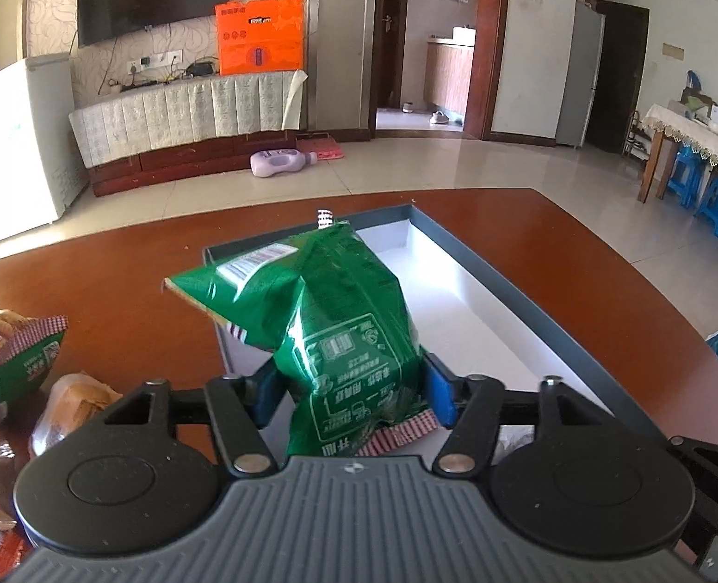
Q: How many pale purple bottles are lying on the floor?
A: There is one pale purple bottle lying on the floor.
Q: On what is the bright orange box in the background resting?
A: The bright orange box is resting on a low cabinet draped with a pale cover.
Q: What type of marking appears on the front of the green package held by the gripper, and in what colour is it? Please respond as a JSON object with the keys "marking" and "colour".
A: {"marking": "printed text", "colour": "white"}
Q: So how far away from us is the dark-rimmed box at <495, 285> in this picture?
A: Roughly 21.8 cm.
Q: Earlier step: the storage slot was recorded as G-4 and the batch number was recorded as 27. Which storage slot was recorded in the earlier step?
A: Slot G-4
